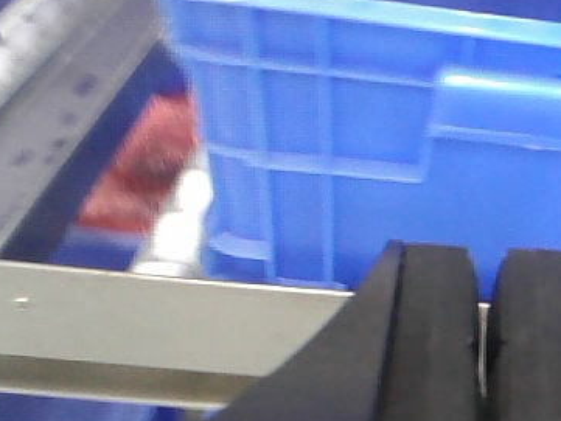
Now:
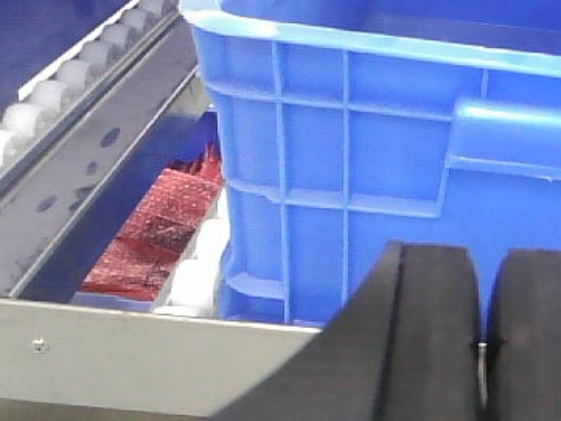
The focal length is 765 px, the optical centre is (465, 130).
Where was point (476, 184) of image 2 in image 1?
[461, 150]
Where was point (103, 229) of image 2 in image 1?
[83, 180]
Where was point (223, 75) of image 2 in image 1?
[194, 38]
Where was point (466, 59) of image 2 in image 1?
[449, 26]
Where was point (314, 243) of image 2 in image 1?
[296, 206]
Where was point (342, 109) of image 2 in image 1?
[321, 75]
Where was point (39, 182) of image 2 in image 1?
[14, 135]
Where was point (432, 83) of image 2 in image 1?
[415, 49]
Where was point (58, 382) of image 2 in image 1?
[43, 341]
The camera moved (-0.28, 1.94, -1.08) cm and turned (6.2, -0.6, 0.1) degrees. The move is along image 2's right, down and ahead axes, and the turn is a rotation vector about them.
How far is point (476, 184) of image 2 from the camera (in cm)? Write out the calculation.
Match in image 1: (461, 150)
Lens distortion: small
With the camera's turn undone = (461, 150) rotated by (-6.2, 0.6, -0.1) degrees = (469, 233)
Shift in y = 233 − 184 = 49 px
Pixels from centre = 233 − 130 = 103 px
Depth = (focal length × move down − pixels from centre × move ahead) / shift = (765 × 1.94 − 103 × (-1.08)) / 49 = (1484.1 − (-111.24)) / 49 = 1595.34 / 49 = 32.6 cm
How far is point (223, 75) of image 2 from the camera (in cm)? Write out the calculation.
Match in image 1: (194, 38)
Lens distortion: small
With the camera's turn undone = (194, 38) rotated by (-6.2, 0.6, -0.1) degrees = (205, 122)
Shift in y = 122 − 75 = 47 px
Pixels from centre = 122 − 130 = -8 px
Depth = (focal length × move down − pixels from centre × move ahead) / shift = (765 × 1.94 − (-8) × (-1.08)) / 47 = (1484.1 − 8.64) / 47 = 1475.46 / 47 = 31.4 cm
